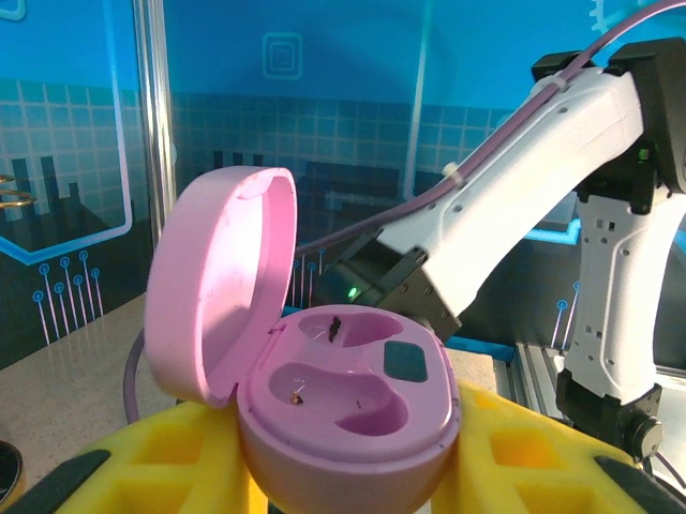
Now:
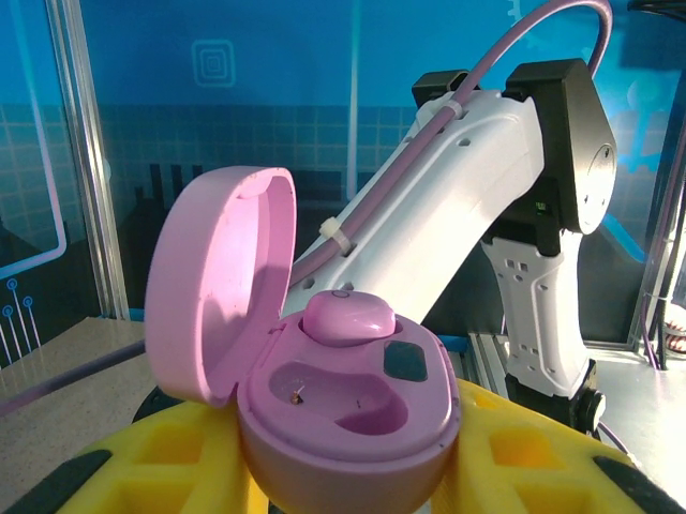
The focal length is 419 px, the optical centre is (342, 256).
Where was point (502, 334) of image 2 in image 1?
[552, 348]
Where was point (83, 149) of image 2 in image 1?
[153, 133]
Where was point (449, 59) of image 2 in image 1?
[521, 60]
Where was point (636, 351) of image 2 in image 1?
out of view
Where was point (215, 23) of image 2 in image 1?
[287, 16]
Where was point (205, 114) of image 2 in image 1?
[270, 105]
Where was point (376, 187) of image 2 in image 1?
moved
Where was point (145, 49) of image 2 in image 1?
[218, 40]
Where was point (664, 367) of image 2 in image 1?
out of view
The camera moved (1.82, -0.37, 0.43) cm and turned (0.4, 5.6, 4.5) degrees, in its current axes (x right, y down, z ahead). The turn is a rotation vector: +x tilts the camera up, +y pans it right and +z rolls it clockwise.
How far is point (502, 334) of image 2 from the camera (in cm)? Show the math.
Same point in image 1: (552, 348)
Lens distortion: small
Without the rotation = (552, 348) rotated by (-0.4, -5.6, -4.5) degrees = (510, 333)
Disparity in x = 510 − 502 = 8 px, too small to triangulate
Estimated depth ≈ 78.6 cm
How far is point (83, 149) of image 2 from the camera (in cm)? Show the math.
Same point in image 1: (153, 133)
Lens distortion: small
Without the rotation = (153, 133) rotated by (-0.4, -5.6, -4.5) degrees = (92, 147)
Disparity in x = 92 − 83 = 9 px, too small to triangulate
Estimated depth ≈ 76.2 cm
